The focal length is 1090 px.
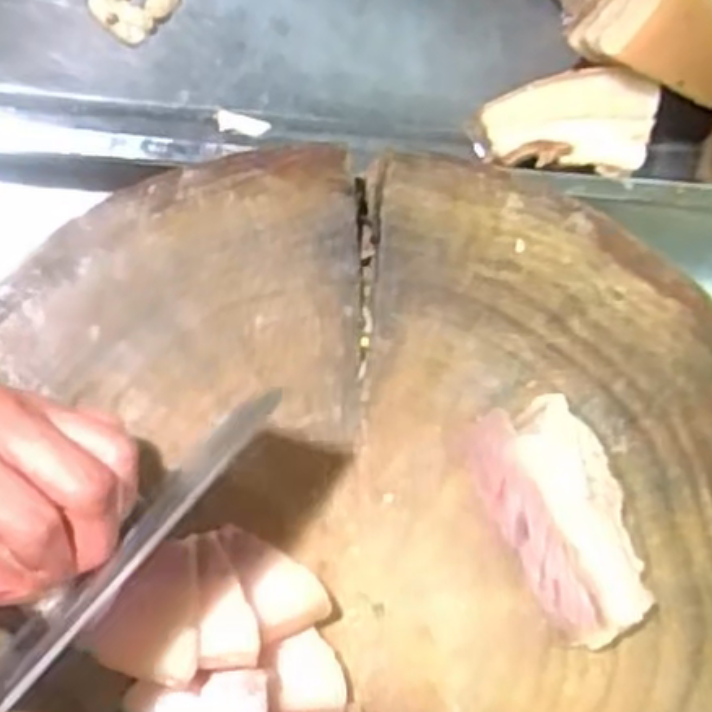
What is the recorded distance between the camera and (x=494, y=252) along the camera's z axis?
0.531 metres

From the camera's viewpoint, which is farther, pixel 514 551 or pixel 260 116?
pixel 260 116

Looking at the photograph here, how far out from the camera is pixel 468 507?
0.512 m

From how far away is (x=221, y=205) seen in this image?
51.9cm

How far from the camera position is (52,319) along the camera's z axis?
49.3 centimetres

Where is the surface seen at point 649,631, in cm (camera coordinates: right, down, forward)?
(13.1, 12.5, 51.1)

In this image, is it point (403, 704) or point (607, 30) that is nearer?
point (403, 704)

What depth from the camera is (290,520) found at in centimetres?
50.2

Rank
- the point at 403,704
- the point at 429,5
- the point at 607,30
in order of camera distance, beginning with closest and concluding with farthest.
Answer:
the point at 403,704
the point at 607,30
the point at 429,5

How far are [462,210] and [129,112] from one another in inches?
8.47

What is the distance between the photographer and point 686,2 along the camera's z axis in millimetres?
569

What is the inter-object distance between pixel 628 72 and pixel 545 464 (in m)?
0.239

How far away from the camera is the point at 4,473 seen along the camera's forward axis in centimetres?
38.5

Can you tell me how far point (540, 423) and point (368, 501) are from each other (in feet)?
0.285

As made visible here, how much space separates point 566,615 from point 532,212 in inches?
7.45

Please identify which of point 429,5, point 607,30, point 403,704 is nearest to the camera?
point 403,704

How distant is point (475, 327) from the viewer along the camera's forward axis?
52.7 centimetres

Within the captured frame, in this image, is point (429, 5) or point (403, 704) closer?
point (403, 704)

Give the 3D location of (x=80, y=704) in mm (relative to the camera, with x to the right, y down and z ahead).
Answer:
(-121, 153, 466)

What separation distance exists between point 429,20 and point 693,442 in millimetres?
302

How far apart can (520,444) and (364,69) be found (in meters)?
0.274

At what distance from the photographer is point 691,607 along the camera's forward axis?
0.514 m

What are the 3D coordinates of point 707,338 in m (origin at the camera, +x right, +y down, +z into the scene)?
(0.165, -0.008, 0.538)
